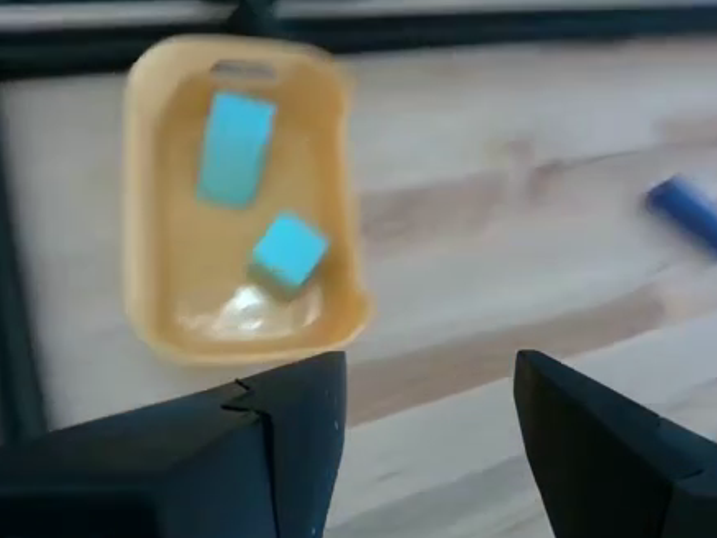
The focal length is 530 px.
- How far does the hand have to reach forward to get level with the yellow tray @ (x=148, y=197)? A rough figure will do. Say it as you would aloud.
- sixteen centimetres
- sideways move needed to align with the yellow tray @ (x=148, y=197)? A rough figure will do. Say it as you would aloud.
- left: twelve centimetres
